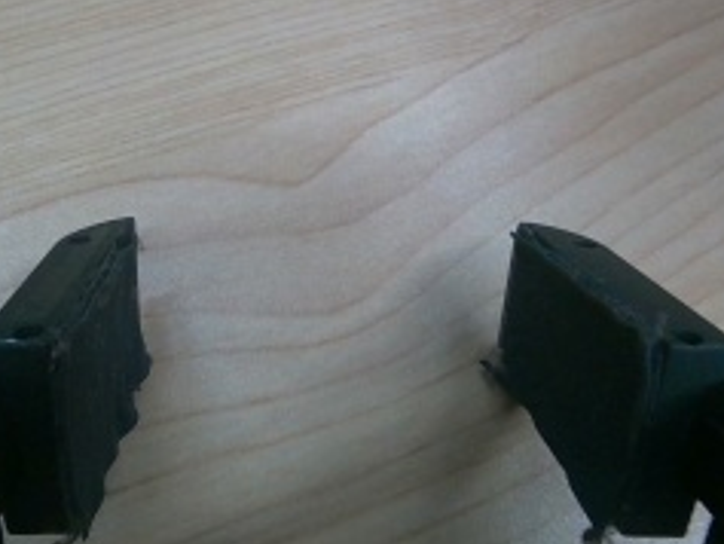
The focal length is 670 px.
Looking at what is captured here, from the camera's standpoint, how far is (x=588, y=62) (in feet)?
0.458

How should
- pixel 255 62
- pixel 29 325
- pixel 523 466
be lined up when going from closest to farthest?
1. pixel 29 325
2. pixel 523 466
3. pixel 255 62

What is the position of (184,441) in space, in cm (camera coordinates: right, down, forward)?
(-2.7, 2.6, 9.8)

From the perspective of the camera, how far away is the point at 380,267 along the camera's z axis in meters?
0.115

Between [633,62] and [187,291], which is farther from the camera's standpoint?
[633,62]

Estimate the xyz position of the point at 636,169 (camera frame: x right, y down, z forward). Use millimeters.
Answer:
(50, -19, 130)

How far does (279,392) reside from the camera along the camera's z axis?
103 millimetres

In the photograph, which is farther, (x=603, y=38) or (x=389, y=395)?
(x=603, y=38)

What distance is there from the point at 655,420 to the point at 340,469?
0.046m

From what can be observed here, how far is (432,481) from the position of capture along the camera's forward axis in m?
0.102

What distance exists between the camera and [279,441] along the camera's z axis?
10.0 cm

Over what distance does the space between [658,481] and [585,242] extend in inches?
1.19

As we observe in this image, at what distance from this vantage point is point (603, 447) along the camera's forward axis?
0.076 m

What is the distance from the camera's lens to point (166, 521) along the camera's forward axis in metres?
0.093

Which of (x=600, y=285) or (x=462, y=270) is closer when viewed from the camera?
(x=600, y=285)

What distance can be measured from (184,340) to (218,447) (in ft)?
0.058

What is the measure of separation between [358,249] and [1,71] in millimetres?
79

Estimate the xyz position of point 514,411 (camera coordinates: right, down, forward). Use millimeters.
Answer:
(23, 21, 108)

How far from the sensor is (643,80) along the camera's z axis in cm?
13.9

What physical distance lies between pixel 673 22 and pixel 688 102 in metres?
0.021

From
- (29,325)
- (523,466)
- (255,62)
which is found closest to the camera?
(29,325)

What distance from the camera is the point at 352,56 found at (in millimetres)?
133

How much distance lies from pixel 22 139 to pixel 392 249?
2.79 inches
